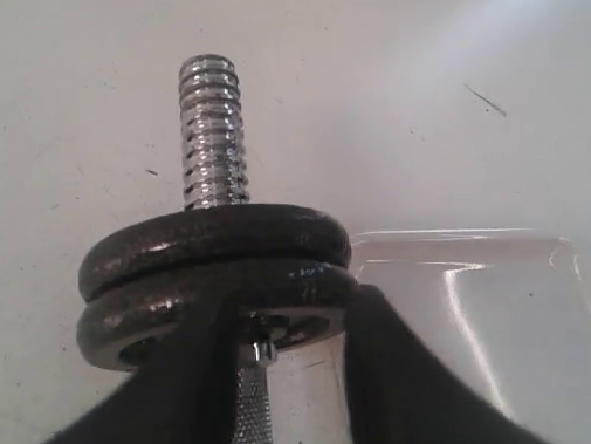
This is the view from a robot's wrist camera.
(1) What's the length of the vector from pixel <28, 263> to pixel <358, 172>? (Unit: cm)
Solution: I get 16.0 cm.
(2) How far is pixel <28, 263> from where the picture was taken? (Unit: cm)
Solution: The camera is 20.8 cm from pixel <28, 263>.
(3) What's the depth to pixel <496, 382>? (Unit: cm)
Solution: 28.8 cm or so.
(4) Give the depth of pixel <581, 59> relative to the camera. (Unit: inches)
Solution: Estimated at 17.5 in.
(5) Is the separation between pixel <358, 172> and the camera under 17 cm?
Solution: No
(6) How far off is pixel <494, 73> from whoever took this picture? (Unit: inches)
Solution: It's 15.1 in away.
